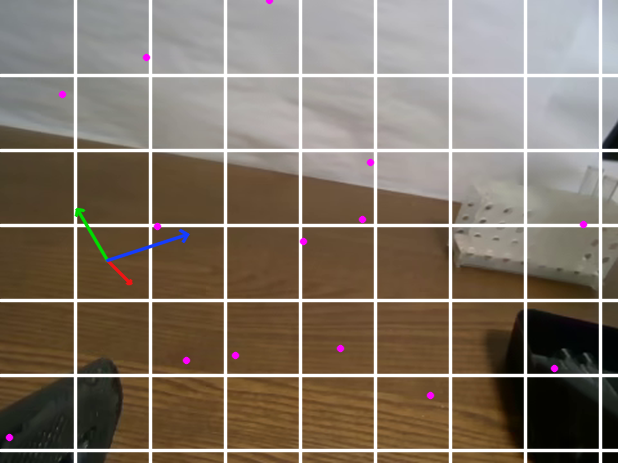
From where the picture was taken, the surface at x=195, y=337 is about 331 mm away.
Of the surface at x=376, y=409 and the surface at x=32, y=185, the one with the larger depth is the surface at x=32, y=185.
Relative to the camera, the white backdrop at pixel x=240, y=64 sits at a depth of 571 mm.
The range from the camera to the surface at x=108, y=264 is 392 mm.
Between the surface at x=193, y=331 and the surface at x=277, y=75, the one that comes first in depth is the surface at x=193, y=331.
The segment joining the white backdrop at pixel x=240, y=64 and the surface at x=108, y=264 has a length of 327 mm.
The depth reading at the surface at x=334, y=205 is 570 mm.
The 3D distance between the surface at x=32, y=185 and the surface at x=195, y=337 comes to 318 mm.
